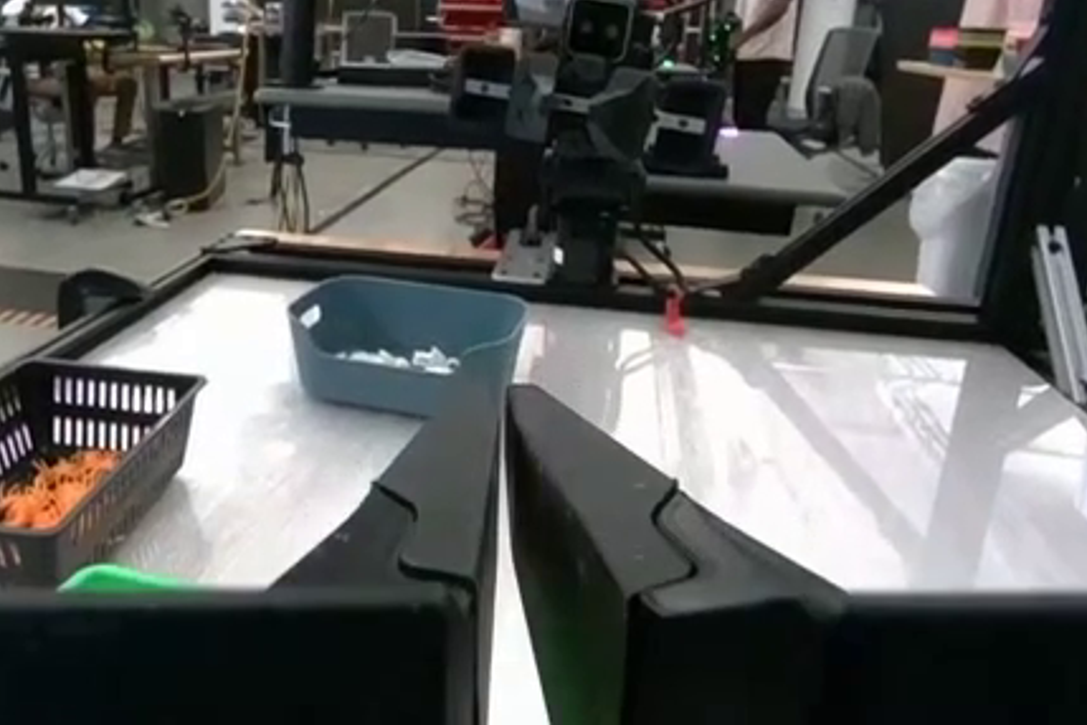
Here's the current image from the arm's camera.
- Would a 30 cm slot accommodate the blue-grey bin located at (361, 315) widthwise? Write 1 for yes and 0 for no.
- 1
